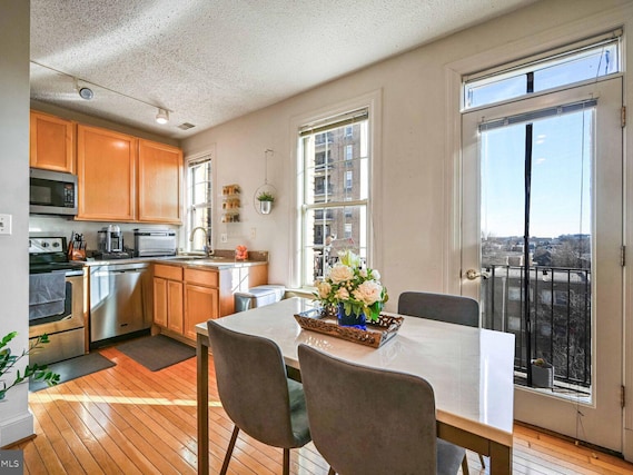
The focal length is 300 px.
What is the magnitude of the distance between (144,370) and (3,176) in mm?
1820

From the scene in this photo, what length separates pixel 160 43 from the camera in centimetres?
215

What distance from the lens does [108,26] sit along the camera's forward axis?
1955 millimetres

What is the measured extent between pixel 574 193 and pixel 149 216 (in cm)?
411

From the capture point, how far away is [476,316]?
5.23ft

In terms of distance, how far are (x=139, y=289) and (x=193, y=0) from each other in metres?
2.90

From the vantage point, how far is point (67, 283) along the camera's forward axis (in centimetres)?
265

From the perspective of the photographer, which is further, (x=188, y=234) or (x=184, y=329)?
(x=188, y=234)

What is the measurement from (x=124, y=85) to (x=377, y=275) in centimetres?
297

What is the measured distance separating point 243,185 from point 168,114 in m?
1.18

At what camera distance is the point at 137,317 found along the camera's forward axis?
3.32 m

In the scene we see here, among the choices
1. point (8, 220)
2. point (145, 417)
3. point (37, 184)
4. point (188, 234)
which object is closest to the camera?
point (8, 220)

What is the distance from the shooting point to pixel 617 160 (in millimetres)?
1687

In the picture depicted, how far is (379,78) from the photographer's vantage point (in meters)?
2.49

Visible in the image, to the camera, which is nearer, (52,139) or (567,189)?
(567,189)

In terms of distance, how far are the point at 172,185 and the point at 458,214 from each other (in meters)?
3.53

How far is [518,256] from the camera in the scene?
1.98m

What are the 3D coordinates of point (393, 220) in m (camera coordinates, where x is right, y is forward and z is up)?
(0.61, 2.42, 0.13)

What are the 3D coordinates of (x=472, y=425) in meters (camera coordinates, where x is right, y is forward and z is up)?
(0.37, 0.72, -0.44)

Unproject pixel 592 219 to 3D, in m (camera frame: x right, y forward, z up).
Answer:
(1.55, 1.76, 0.10)

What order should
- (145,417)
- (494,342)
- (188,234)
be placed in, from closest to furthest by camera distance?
(494,342) → (145,417) → (188,234)

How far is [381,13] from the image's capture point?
1.91 metres

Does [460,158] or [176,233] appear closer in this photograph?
[460,158]
